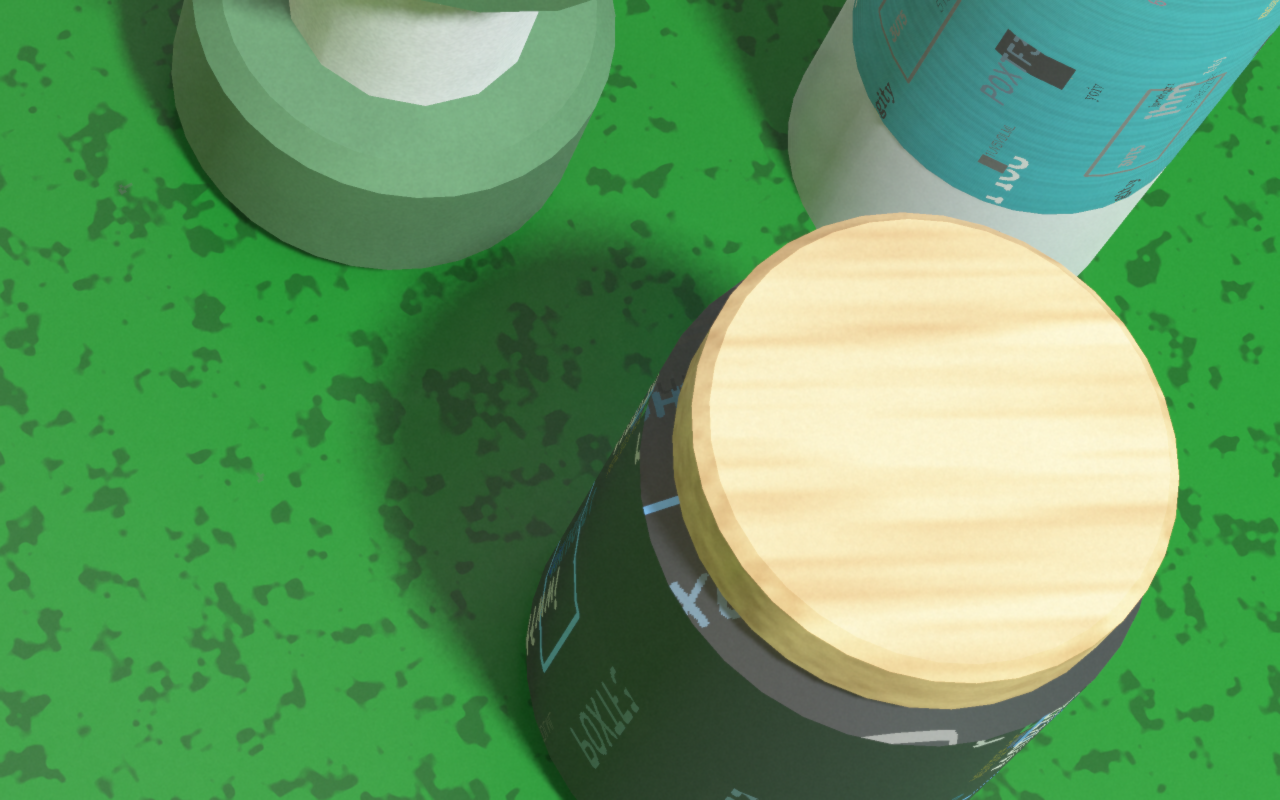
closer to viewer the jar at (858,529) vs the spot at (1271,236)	the jar at (858,529)
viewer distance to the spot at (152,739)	584mm
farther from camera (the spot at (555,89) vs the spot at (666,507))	the spot at (555,89)
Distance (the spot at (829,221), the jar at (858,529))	141mm
